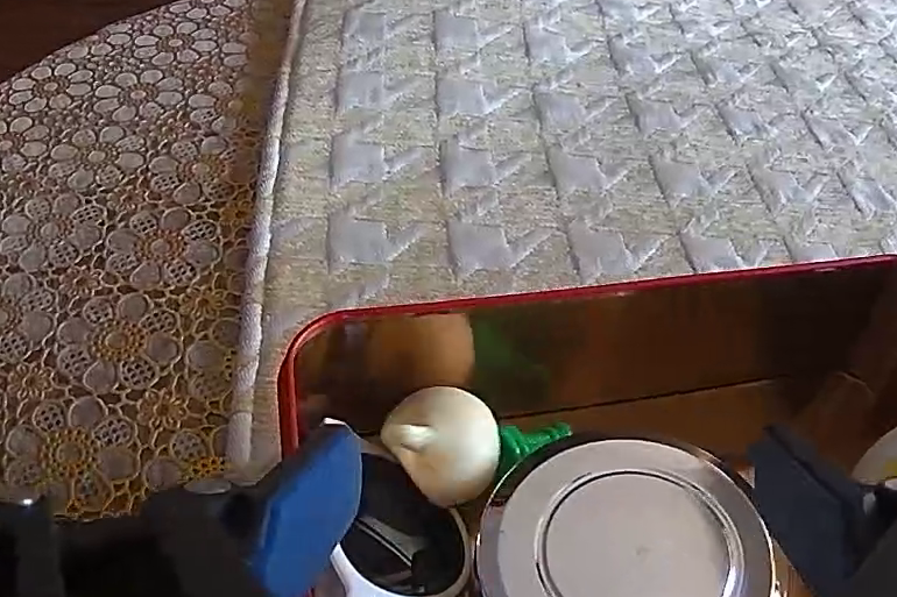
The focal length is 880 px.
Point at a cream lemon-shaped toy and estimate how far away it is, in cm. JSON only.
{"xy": [442, 435], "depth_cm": 21.1}
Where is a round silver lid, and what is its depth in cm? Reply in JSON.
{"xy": [623, 552], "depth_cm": 19.2}
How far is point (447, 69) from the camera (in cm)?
38.4
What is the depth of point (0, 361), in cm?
24.3
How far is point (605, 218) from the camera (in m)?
0.33
